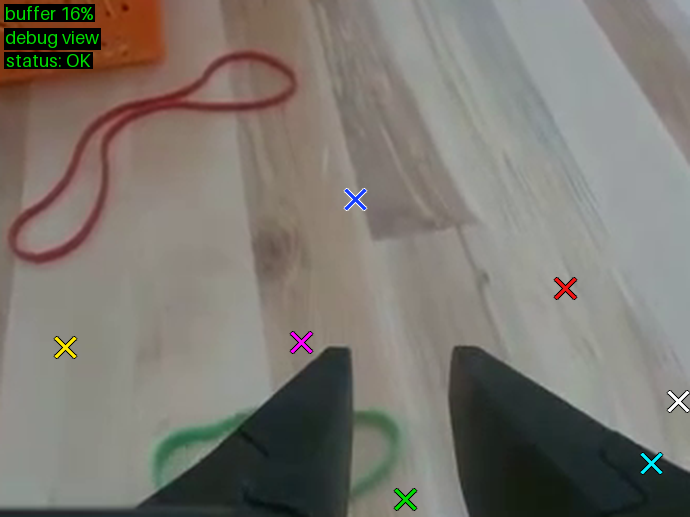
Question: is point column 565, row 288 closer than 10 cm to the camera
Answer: no

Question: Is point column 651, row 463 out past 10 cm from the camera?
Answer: no

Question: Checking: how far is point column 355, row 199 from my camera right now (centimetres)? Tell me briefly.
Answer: 26.2 cm, roughly.

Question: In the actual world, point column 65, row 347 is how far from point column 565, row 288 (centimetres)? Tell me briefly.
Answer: The distance is about 17.3 cm.

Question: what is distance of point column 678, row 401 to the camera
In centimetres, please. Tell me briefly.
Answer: Around 21.3 cm.

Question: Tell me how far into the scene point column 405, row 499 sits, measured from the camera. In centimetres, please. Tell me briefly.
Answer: It's 19.7 cm away.

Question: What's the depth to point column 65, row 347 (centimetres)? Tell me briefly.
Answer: I'd say 22.7 cm.

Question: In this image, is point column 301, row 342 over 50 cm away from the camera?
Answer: no

